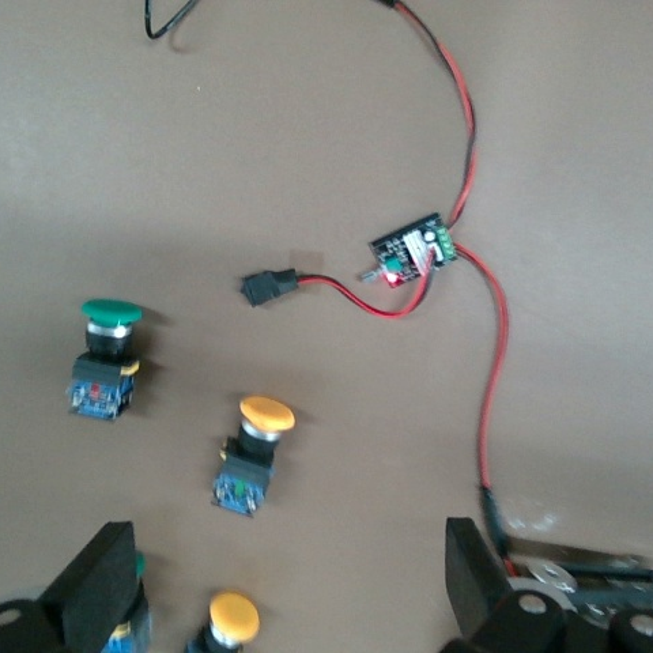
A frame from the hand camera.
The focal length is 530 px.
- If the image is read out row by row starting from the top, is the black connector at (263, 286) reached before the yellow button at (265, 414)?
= yes
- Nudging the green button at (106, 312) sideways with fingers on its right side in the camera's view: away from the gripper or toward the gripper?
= away from the gripper
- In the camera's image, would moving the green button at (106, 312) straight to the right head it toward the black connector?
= yes
